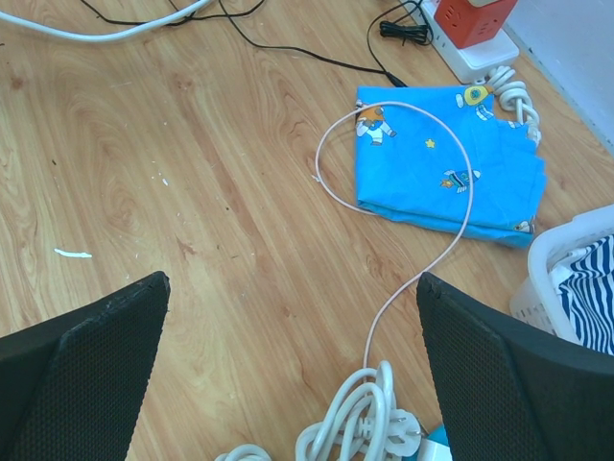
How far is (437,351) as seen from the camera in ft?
0.407

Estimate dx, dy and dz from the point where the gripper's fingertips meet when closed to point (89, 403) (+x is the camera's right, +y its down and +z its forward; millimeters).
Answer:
(-46, 22, -53)

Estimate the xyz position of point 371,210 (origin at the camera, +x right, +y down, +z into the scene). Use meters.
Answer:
(0.067, -0.020, 0.427)

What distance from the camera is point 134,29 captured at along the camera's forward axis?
0.463m

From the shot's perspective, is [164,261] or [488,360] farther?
[164,261]

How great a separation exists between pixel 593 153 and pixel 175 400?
53.8 centimetres

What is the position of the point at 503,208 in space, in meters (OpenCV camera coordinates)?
(0.200, -0.022, 0.419)

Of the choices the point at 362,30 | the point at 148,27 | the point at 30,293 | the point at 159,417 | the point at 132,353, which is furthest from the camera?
the point at 362,30

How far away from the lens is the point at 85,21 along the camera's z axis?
1.560 ft

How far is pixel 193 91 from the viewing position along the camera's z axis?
0.458m

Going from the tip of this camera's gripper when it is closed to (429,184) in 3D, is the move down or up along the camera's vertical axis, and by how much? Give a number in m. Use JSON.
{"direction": "up", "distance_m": 0.065}

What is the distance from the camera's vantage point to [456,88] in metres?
0.458

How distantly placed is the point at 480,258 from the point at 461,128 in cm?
14.6

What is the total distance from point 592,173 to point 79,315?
0.558 m

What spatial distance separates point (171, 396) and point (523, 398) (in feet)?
1.065

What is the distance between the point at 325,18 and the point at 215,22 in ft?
0.456

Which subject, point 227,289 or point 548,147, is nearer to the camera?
point 227,289

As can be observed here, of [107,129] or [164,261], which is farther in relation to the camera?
[107,129]

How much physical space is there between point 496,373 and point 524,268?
388 mm

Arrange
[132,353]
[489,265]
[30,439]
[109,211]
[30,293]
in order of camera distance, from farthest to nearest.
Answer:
1. [489,265]
2. [109,211]
3. [30,293]
4. [132,353]
5. [30,439]

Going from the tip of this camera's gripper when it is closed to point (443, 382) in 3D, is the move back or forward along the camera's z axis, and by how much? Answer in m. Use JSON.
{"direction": "back", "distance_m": 0.030}

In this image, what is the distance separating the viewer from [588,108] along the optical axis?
52.7cm

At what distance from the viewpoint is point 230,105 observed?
458mm

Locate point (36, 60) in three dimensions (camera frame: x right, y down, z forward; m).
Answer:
(-0.296, -0.187, 0.447)

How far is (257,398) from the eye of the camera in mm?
350

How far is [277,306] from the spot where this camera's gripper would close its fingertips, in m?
0.238

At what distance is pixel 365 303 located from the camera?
1.287ft
